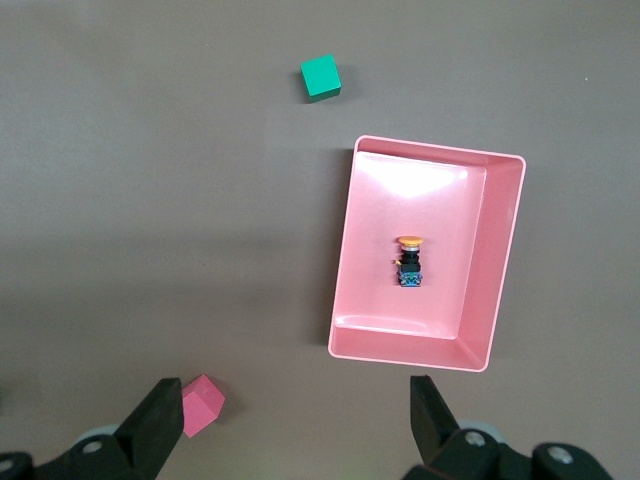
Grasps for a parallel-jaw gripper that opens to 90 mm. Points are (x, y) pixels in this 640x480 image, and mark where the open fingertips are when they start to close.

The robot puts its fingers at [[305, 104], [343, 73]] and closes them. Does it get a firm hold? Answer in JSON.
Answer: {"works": true}

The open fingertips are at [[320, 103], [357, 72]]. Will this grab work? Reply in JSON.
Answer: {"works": false, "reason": "slips"}

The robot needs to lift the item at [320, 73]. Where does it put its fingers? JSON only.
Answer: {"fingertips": [[298, 87], [342, 74]]}

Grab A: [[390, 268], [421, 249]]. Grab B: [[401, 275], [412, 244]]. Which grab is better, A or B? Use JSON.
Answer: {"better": "A", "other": "too_narrow"}

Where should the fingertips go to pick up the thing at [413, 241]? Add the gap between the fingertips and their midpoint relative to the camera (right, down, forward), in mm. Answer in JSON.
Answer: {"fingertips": [[390, 260], [422, 259]], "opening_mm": 54, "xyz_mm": [140, 30, 643]}

